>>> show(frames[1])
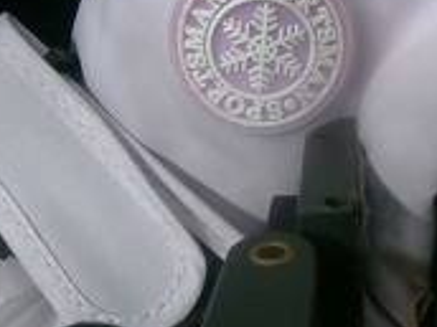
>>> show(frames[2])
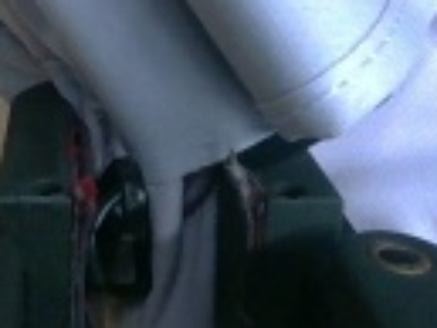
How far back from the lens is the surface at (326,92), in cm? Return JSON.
{"value_cm": 7.6}
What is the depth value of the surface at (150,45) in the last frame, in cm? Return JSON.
{"value_cm": 8.1}
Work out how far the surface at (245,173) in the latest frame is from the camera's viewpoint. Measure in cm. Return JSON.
{"value_cm": 8.6}
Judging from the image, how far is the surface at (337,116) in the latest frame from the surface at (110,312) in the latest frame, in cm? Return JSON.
{"value_cm": 3.9}
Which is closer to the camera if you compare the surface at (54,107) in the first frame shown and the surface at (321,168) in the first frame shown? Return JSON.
{"value": "surface at (321,168) in the first frame shown"}
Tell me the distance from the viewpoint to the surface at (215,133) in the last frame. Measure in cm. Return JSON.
{"value_cm": 8.5}
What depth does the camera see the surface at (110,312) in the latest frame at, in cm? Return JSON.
{"value_cm": 9.4}
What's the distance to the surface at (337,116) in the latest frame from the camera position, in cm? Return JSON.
{"value_cm": 7.7}
